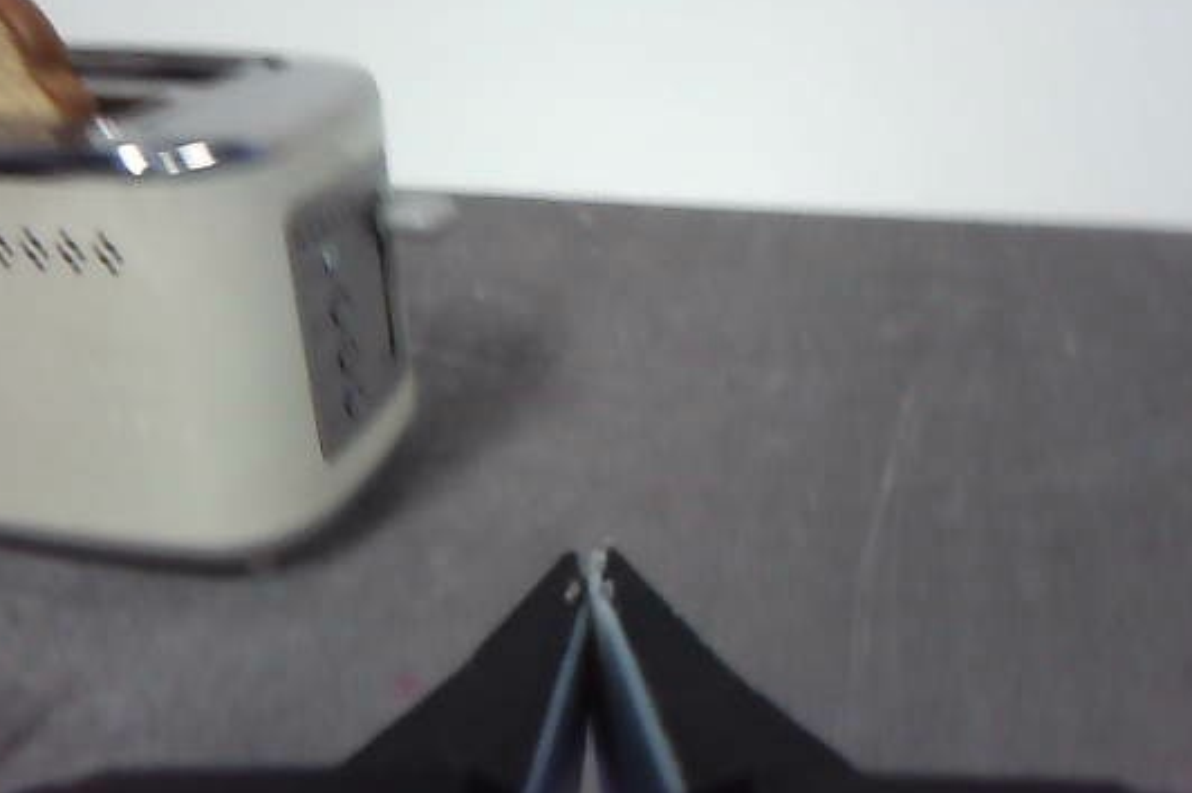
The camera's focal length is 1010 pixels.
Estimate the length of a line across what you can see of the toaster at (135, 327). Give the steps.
Physical size ≈ 21.4 cm
Edges: (131, 47), (139, 553)
Apparent size = √((139 − 131)² + (553 − 47)²) = 506 px
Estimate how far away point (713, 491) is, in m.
0.46
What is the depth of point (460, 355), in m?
0.58
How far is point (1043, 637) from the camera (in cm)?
37.3
